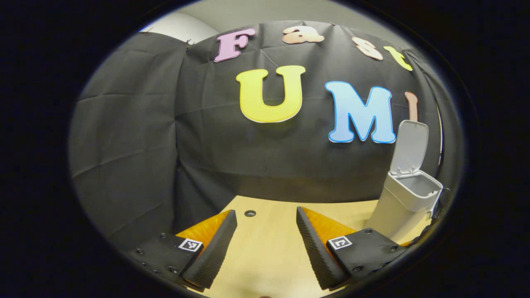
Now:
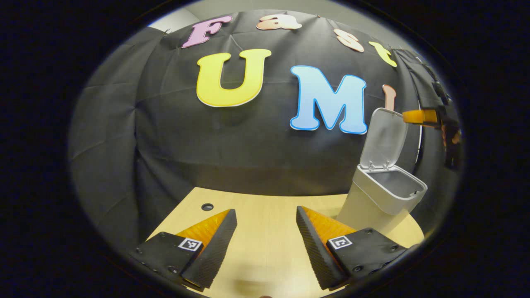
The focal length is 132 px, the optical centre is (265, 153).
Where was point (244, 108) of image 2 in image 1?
[285, 122]
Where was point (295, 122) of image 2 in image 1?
[333, 135]
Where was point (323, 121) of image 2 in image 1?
[357, 134]
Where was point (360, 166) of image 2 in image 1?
[390, 173]
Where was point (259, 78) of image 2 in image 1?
[298, 95]
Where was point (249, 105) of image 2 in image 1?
[290, 120]
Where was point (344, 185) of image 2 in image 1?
[377, 191]
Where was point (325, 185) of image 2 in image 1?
[358, 193]
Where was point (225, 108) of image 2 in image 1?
[269, 123]
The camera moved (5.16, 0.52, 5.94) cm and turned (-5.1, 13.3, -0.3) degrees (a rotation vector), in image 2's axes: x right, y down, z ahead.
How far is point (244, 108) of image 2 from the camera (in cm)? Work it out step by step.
Match in image 1: (285, 122)
Lens distortion: too large to triangulate
Estimated depth ≈ 51.3 cm
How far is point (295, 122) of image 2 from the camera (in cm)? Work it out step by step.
Match in image 1: (333, 135)
Lens distortion: too large to triangulate
Estimated depth ≈ 51.8 cm
